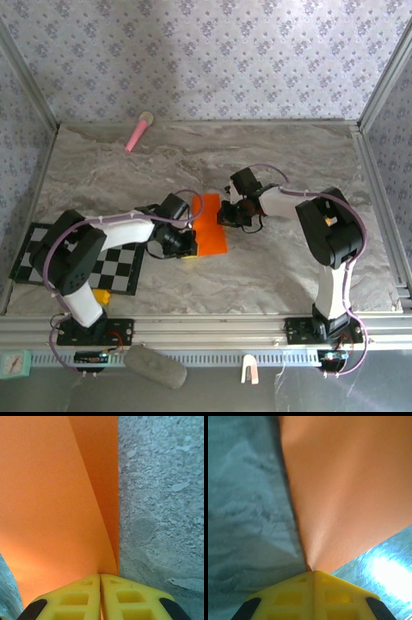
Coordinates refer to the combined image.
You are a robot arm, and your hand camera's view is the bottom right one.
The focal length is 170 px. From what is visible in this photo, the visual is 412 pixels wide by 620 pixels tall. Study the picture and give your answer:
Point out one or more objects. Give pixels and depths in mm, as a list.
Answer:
- paper (358, 488): 84 mm

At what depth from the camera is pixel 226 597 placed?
7.0cm

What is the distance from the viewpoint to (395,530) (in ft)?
0.391

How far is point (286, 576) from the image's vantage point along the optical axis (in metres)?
0.083

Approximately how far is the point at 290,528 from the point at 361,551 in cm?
5.7

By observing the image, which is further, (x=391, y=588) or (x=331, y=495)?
(x=391, y=588)

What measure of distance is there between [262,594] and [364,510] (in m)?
0.066

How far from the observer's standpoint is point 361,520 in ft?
0.312

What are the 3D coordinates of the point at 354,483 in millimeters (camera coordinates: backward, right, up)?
(-81, 22, 17)

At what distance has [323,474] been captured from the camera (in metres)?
0.069

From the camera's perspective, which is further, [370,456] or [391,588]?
[391,588]

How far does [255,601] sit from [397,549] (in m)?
0.116

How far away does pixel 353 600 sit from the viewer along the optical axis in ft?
0.202

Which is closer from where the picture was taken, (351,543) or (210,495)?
(210,495)

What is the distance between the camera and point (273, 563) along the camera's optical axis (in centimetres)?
7.6

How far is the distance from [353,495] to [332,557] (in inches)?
1.44

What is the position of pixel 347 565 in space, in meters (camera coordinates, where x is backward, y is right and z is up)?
(-0.106, 0.024, -0.030)

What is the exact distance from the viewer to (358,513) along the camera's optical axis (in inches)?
3.59
